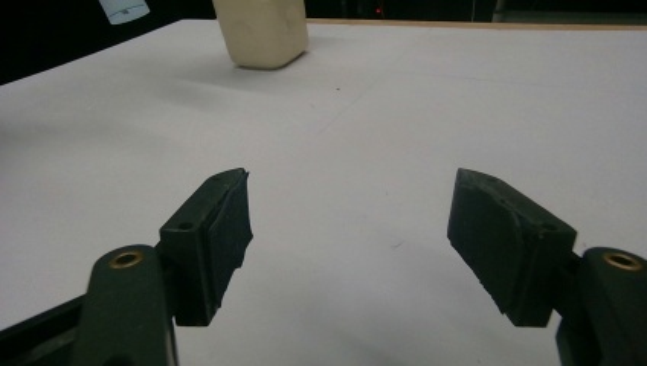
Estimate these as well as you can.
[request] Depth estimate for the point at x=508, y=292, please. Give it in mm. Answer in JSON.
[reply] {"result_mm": 74}
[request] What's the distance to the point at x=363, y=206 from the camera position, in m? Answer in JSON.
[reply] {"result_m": 0.19}
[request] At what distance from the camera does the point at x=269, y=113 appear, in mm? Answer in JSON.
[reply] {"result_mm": 298}
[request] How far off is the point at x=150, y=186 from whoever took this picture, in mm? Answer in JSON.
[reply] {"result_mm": 234}
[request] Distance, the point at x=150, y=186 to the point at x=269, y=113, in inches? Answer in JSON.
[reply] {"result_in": 5}
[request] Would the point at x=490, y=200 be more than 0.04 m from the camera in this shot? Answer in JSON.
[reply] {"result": true}
